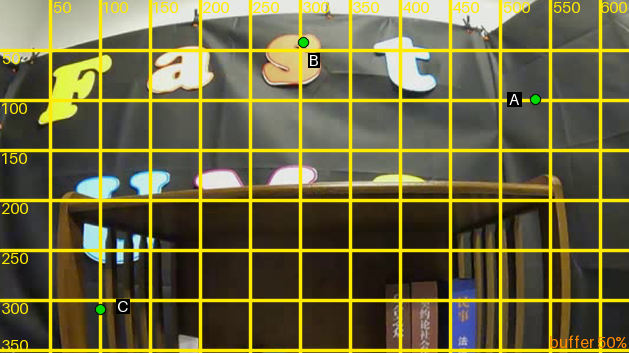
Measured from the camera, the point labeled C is 0.913 meters away.
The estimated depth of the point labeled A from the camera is 1.124 meters.
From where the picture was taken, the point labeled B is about 1.343 meters away.
